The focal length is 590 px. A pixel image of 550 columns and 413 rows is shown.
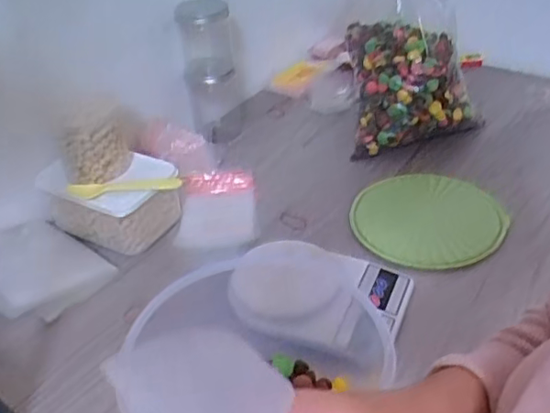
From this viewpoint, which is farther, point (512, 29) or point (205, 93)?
point (205, 93)

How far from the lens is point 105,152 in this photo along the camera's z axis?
0.809 m

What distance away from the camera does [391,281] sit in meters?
0.741

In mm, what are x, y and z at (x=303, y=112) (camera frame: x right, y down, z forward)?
(56, -183, 1140)

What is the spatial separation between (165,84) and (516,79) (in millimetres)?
685

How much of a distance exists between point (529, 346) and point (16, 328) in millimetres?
596

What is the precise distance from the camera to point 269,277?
722 mm

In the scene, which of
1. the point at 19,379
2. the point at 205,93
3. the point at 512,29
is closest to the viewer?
the point at 19,379

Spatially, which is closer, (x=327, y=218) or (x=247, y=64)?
(x=327, y=218)

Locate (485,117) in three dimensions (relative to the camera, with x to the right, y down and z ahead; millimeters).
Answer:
(389, -164, 1094)

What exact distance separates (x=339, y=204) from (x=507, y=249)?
25.7cm

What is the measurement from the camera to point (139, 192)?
2.618 feet

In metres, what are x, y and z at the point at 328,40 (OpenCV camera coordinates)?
(0.122, -0.378, 1.341)

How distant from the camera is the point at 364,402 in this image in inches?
11.42

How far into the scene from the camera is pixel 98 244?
0.841 m

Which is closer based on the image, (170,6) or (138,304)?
(138,304)

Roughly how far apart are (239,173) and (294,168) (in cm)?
11.1

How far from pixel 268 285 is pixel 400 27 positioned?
52.0cm

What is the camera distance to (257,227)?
2.840ft

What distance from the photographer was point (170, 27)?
93.0cm

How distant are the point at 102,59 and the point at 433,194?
55.6 centimetres

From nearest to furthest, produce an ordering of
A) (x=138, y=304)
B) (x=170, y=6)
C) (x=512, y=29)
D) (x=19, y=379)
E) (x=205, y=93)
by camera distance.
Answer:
(x=19, y=379) → (x=138, y=304) → (x=170, y=6) → (x=512, y=29) → (x=205, y=93)

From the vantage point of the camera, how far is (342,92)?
46.30 inches
